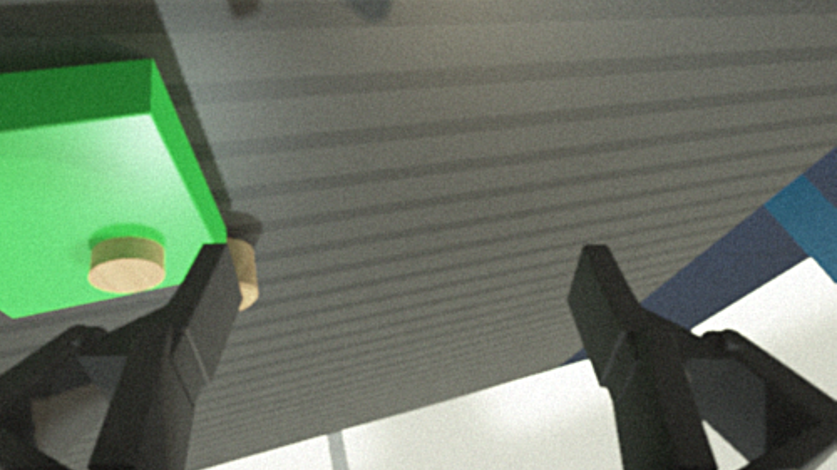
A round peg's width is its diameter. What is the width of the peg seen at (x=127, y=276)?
Approx. 0.9 inches
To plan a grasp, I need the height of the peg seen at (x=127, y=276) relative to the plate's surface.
Approx. 0.4 inches
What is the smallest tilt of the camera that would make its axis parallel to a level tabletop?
Approx. 29°
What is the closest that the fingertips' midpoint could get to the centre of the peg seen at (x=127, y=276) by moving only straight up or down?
Approx. 3.6 inches
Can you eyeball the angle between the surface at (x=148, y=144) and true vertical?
Approx. 90°
